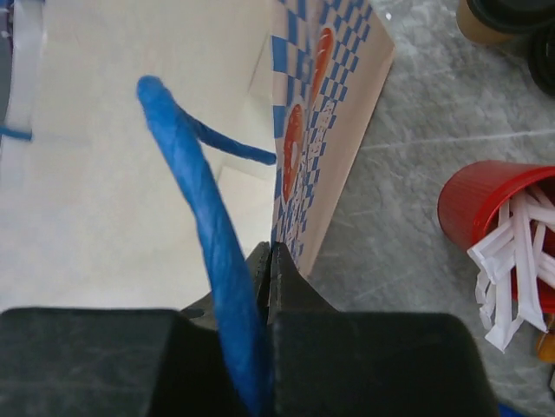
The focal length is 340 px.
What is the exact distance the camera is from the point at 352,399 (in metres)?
0.029

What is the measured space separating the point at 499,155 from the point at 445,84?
97mm

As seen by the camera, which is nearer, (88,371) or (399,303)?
(88,371)

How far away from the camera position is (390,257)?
0.411 m

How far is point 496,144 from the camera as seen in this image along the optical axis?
0.366 metres

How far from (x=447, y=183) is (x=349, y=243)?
0.130 metres

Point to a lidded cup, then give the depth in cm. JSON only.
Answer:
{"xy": [494, 16], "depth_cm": 27.2}

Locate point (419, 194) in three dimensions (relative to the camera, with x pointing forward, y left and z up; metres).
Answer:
(0.392, -0.156, 0.014)

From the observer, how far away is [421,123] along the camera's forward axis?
38.0 centimetres

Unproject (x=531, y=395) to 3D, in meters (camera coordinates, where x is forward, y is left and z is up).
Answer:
(0.398, -0.292, -0.223)

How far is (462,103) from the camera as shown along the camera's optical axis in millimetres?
368

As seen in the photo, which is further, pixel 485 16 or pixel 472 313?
pixel 472 313

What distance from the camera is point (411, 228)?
400 millimetres

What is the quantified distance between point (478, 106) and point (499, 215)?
0.485 feet

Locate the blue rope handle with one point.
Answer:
[204,218]

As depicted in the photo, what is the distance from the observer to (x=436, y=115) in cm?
37.6

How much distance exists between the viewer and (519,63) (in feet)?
1.148

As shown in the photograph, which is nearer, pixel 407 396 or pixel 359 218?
pixel 407 396

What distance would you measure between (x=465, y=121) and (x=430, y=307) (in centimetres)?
21.9
